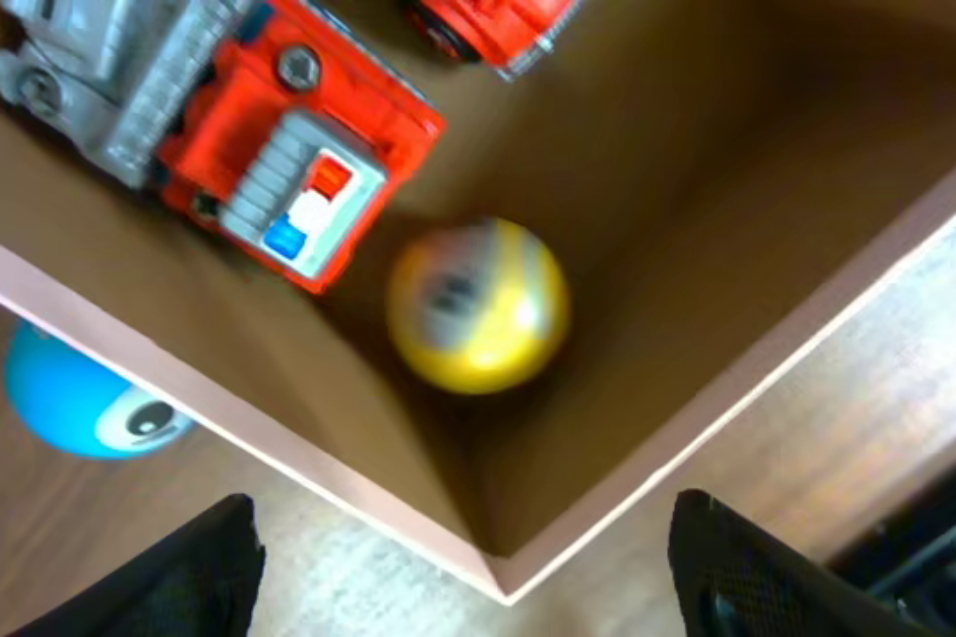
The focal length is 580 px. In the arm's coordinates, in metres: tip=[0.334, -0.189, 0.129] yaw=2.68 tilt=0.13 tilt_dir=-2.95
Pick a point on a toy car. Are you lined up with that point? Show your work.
Toy car: pixel (223, 98)
Spot straight below the gripper: (439, 324)
Gap right in the image ≈ -0.049 m
Gap up in the image ≈ 0.065 m
Image right, in the arm's axes = (cos(yaw), sin(yaw)) = (cos(2.68), sin(2.68)) = (-0.895, 0.445)
Image up, in the arm's axes = (-sin(yaw), cos(yaw)) = (-0.445, -0.895)
Move = gap right · image right + gap up · image up = -0.049 · (-0.895, 0.445) + 0.065 · (-0.445, -0.895) = (0.015, -0.080) m
New position = tip + move = (0.334, -0.189) + (0.015, -0.080) = (0.349, -0.269) m
Distance to move = √(0.015² + (-0.080)²) = 0.081 m
Lined up (within 0.02 m)? 0.081 ≥ 0.02, so no
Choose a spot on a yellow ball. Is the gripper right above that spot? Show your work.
Yellow ball: pixel (478, 291)
Spot straight below the gripper: (439, 324)
Gap right in the image ≈ 0.012 m
Gap up in the image ≈ 0.010 m
Image right, in the arm's axes = (cos(yaw), sin(yaw)) = (cos(2.68), sin(2.68)) = (-0.895, 0.445)
Image up, in the arm's axes = (-sin(yaw), cos(yaw)) = (-0.445, -0.895)
Move = gap right · image right + gap up · image up = 0.012 · (-0.895, 0.445) + 0.010 · (-0.445, -0.895) = (-0.015, -0.004) m
New position = tip + move = (0.334, -0.189) + (-0.015, -0.004) = (0.319, -0.193) m
Distance to move = √((-0.015)² + (-0.004)²) = 0.016 m
Lined up (within 0.02 m)? 0.016 < 0.02, so yes
